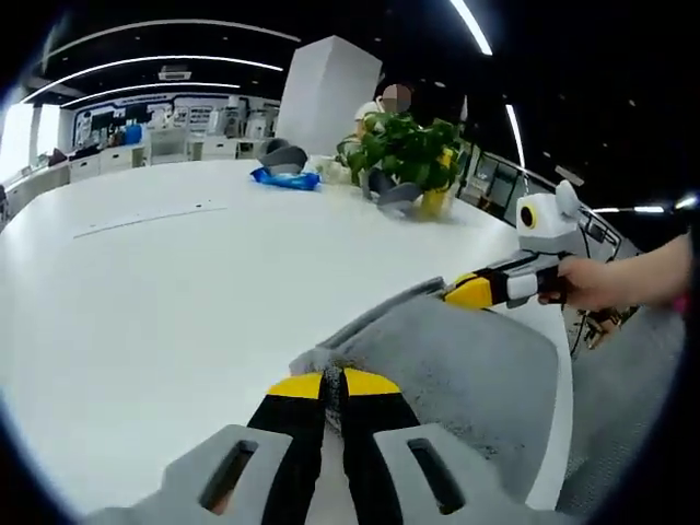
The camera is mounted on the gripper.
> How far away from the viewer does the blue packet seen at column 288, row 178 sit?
The camera is 530 millimeters from the blue packet seen at column 288, row 178.
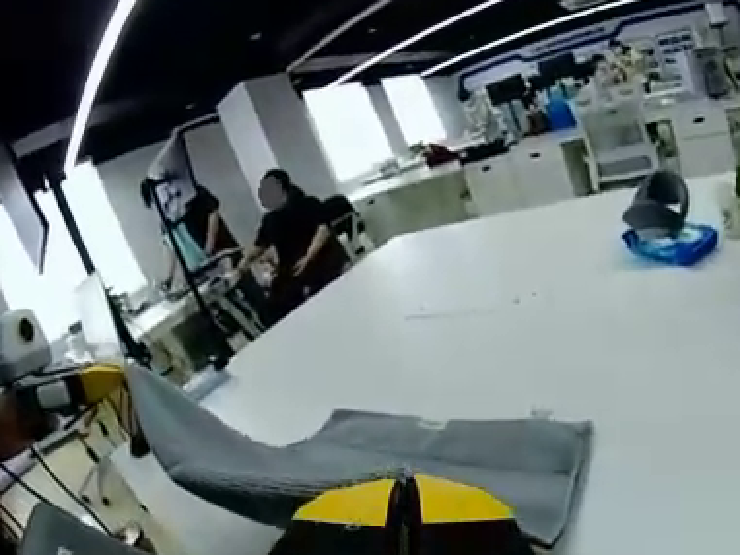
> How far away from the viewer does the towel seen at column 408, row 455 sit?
The camera is 412 millimeters from the towel seen at column 408, row 455.
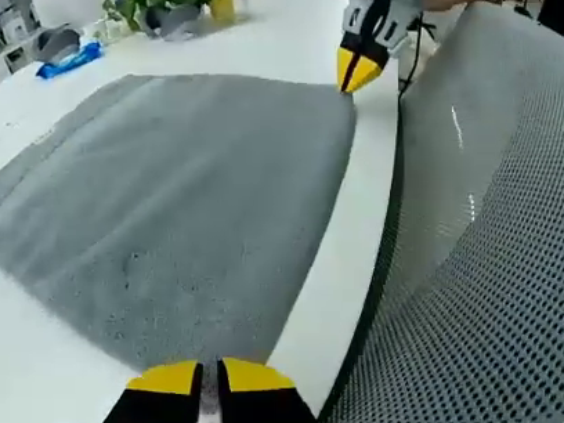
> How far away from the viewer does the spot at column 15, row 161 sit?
The camera is 254 millimeters from the spot at column 15, row 161.
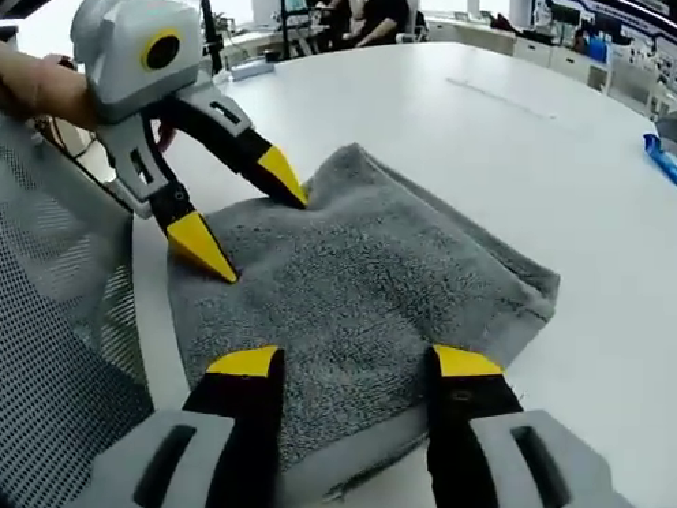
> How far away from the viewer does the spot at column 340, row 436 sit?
The camera is 97 millimeters from the spot at column 340, row 436.
